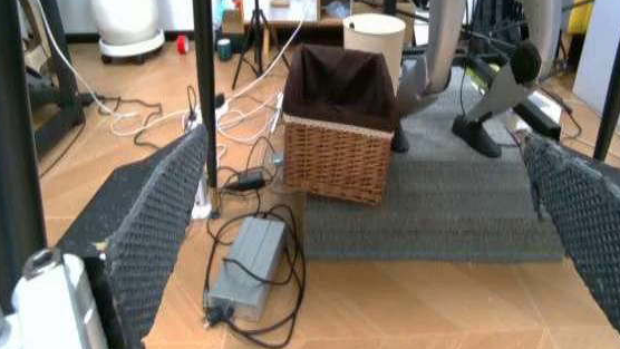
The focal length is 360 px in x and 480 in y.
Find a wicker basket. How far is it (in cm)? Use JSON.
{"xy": [339, 131], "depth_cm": 96.3}
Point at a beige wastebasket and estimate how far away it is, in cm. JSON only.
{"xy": [373, 34], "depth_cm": 130.3}
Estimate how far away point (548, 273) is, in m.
0.99
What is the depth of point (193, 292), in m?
0.95
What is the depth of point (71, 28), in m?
2.51
